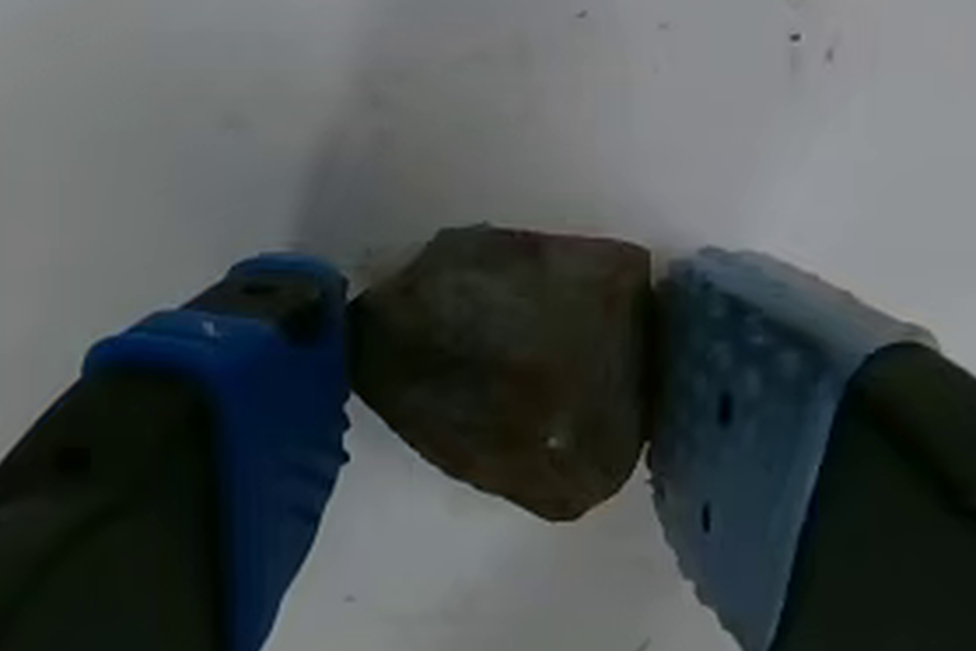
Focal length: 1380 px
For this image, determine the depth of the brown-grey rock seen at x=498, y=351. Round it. ~12 cm
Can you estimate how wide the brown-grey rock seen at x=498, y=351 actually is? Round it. ~3 cm
